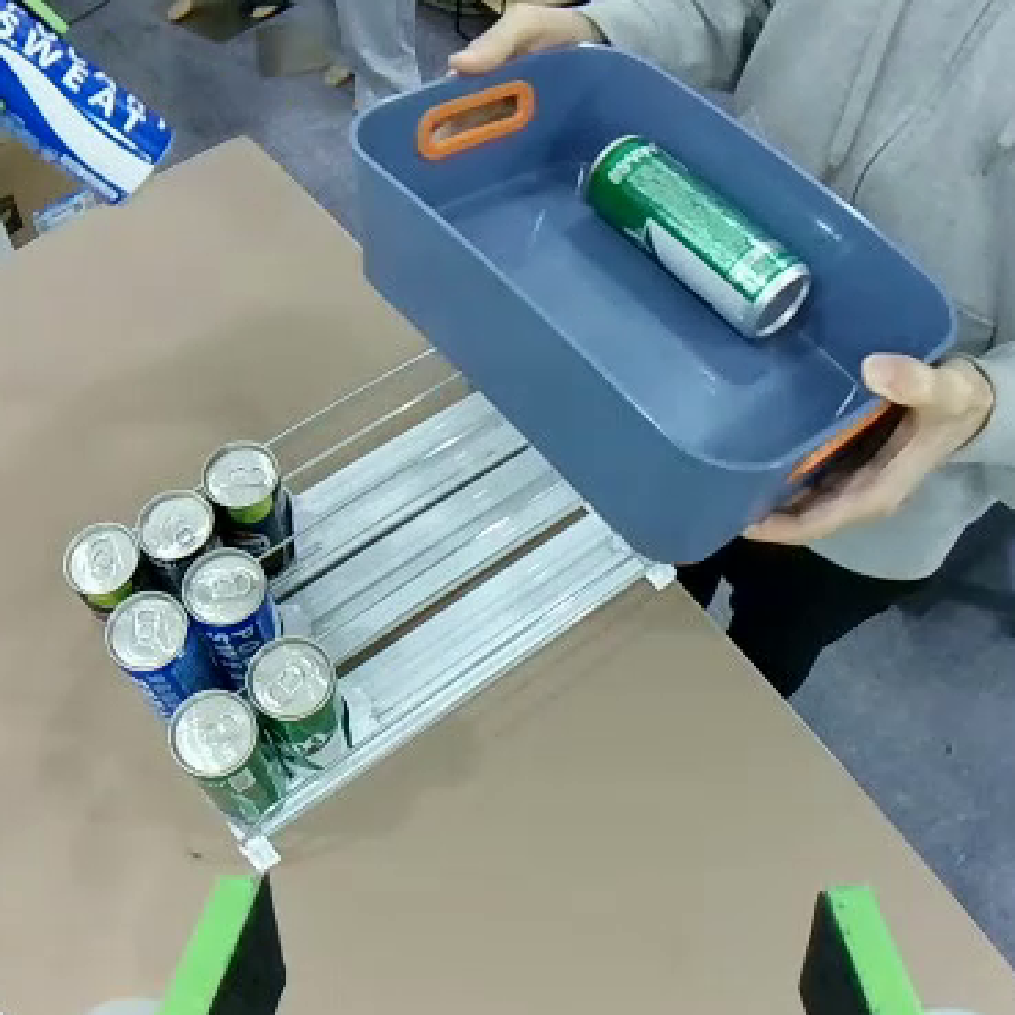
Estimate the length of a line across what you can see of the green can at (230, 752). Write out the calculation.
Real size ≈ 4.6 cm
Endpoints: (198, 782), (257, 728)
Size in pixels = √((257 − 198)² + (782 − 728)²) = 80 px
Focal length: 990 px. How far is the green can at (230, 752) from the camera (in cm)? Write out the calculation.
Distance = focal length × real size ÷ size in pixels = 990 × 4.6 ÷ 80 = 56.9 cm
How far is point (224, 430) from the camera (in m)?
0.785
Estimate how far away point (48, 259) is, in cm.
85.2
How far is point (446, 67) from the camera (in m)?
2.261
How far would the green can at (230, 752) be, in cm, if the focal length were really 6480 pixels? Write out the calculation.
Distance = focal length × real size ÷ size in pixels = 6480 × 4.6 ÷ 80 = 372.6 cm
